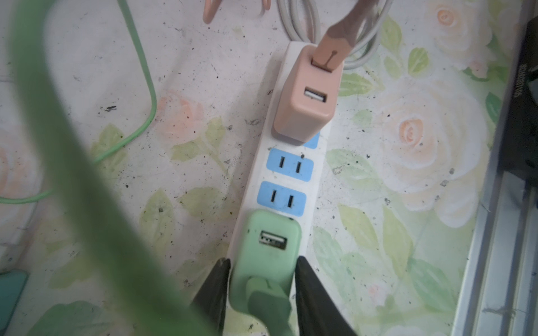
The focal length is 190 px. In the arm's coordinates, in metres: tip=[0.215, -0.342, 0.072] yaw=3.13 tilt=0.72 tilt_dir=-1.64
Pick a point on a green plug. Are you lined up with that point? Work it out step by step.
Green plug: at (268, 247)
Where the gripper would land if lowered straight down: (260, 270)
Offset right in the image ≈ 0.002 m
Offset up in the image ≈ 0.012 m
Image right, in the arm's axes = (cos(yaw), sin(yaw)) = (cos(3.13), sin(3.13)) = (-1.000, 0.012)
Image up, in the arm's axes = (-sin(yaw), cos(yaw)) = (-0.012, -1.000)
Move = offset right × image right + offset up × image up = 0.002 × (-1.000, 0.012) + 0.012 × (-0.012, -1.000) = (-0.002, -0.012) m
Target = tip + move = (0.215, -0.342) + (-0.002, -0.012) = (0.213, -0.354) m
Length of the move = √((-0.002)² + (-0.012)²) = 0.012 m
Lined up (within 0.02 m)? 0.012 < 0.02, so yes
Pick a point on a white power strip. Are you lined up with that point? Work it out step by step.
White power strip: at (255, 174)
Where the gripper would land if lowered straight down: (260, 270)
Offset right in the image ≈ -0.003 m
Offset up in the image ≈ 0.051 m
Image right, in the arm's axes = (cos(yaw), sin(yaw)) = (cos(3.13), sin(3.13)) = (-1.000, 0.012)
Image up, in the arm's axes = (-sin(yaw), cos(yaw)) = (-0.012, -1.000)
Move = offset right × image right + offset up × image up = -0.003 × (-1.000, 0.012) + 0.051 × (-0.012, -1.000) = (0.002, -0.051) m
Target = tip + move = (0.215, -0.342) + (0.002, -0.051) = (0.217, -0.393) m
Length of the move = √(0.002² + (-0.051)²) = 0.051 m
Lined up (within 0.02 m)? 0.051 ≥ 0.02, so no
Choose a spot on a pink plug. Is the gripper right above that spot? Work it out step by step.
Pink plug: at (303, 107)
Where the gripper would land if lowered straight down: (260, 270)
Offset right in the image ≈ 0.020 m
Offset up in the image ≈ 0.075 m
Image right, in the arm's axes = (cos(yaw), sin(yaw)) = (cos(3.13), sin(3.13)) = (-1.000, 0.012)
Image up, in the arm's axes = (-sin(yaw), cos(yaw)) = (-0.012, -1.000)
Move = offset right × image right + offset up × image up = 0.020 × (-1.000, 0.012) + 0.075 × (-0.012, -1.000) = (-0.021, -0.075) m
Target = tip + move = (0.215, -0.342) + (-0.021, -0.075) = (0.194, -0.417) m
Length of the move = √((-0.021)² + (-0.075)²) = 0.078 m
Lined up (within 0.02 m)? 0.078 ≥ 0.02, so no
